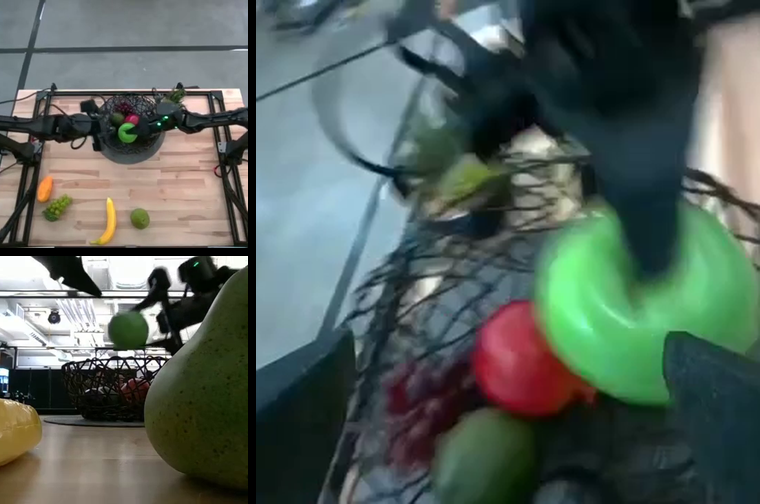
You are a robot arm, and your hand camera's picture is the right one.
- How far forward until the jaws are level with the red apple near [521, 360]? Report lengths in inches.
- roughly 7 inches
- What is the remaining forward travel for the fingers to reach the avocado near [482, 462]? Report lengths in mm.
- roughly 145 millimetres
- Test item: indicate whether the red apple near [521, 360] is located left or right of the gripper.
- right
